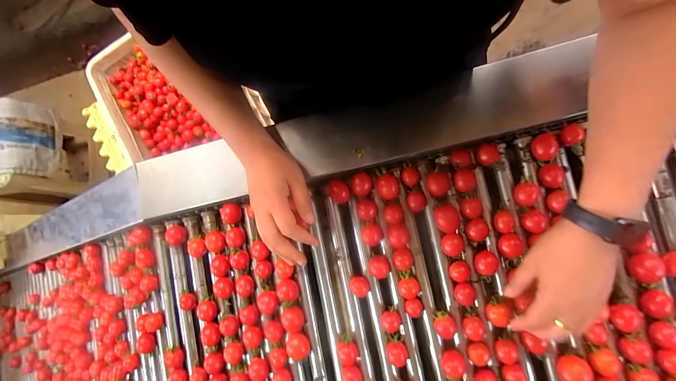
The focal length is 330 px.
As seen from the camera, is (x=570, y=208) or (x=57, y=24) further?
(x=57, y=24)

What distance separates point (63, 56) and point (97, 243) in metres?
1.512

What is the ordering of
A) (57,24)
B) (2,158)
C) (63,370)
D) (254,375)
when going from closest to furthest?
(254,375) → (63,370) → (2,158) → (57,24)

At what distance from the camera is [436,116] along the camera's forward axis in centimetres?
41.6

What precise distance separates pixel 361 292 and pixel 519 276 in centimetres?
18.2

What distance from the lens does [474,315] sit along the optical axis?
0.398 metres

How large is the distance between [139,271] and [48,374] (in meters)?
0.508

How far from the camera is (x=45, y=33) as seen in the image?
155.8 centimetres

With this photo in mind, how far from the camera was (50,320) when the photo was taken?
733 mm

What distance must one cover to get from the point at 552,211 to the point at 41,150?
1.484 m

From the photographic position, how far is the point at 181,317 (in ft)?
1.608

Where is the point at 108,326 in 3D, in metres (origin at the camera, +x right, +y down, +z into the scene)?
(-0.390, 0.232, 0.567)

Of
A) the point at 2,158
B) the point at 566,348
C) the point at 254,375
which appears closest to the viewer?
the point at 566,348

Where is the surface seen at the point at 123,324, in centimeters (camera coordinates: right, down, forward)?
(-36.6, 22.8, 56.9)

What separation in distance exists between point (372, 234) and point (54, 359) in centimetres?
76.8

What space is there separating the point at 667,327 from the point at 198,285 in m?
0.568

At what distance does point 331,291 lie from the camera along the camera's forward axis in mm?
454

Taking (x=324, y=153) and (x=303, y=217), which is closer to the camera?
(x=303, y=217)

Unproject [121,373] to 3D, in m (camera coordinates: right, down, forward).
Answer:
(-0.361, 0.306, 0.556)

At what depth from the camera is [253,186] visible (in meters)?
0.397

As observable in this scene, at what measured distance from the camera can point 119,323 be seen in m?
0.568

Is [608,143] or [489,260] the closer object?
[608,143]

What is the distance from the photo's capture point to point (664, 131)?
0.277 metres
